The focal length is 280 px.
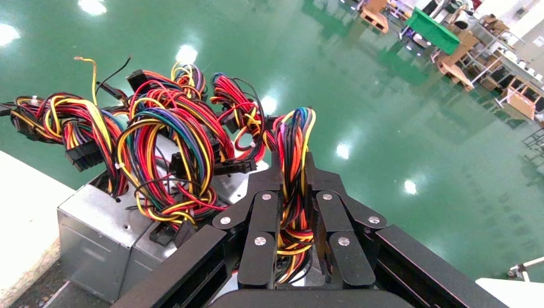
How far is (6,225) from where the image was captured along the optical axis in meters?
0.37

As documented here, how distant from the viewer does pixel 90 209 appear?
186 millimetres

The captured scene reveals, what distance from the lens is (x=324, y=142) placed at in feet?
5.02

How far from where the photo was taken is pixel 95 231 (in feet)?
0.60

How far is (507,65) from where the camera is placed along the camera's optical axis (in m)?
3.37

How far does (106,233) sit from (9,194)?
0.34 m

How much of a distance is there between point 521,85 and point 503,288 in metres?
3.91

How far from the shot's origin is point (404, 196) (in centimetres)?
151.7

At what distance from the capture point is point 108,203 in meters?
0.19

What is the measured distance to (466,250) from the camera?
145.0cm

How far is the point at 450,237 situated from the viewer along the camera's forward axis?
1464mm

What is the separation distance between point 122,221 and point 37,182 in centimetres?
34.1

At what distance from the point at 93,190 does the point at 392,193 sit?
4.995 ft

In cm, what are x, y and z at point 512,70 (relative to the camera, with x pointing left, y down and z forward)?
(-291.6, -105.2, 337.9)

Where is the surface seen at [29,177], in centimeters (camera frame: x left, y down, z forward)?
(37.1, 3.1, 42.0)

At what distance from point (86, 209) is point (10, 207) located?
12.54 inches

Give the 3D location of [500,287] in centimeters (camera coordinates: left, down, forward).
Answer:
(-53.6, 30.7, 65.5)
